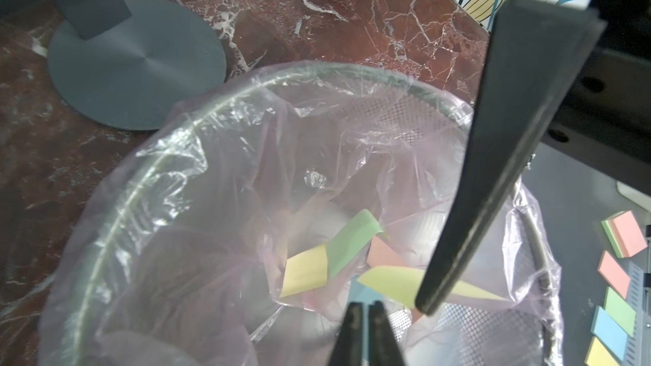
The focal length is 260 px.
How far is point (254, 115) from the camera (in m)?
0.132
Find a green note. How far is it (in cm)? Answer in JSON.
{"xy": [617, 307], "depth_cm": 52.3}
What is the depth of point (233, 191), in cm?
14.1
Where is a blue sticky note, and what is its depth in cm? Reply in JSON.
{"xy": [607, 328], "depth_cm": 49.9}
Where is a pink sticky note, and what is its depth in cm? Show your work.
Position in the image: (609, 268)
Opposite edges: (601, 259), (627, 289)
Span in the image = sqrt((627 - 601)^2 + (289 - 259)^2) = 40 px
Actual span ≈ 8.3 cm
Distance from the camera = focal length * actual span / span in the image = 260 * 8.3 / 40 = 54.0 cm
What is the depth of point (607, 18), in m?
0.065
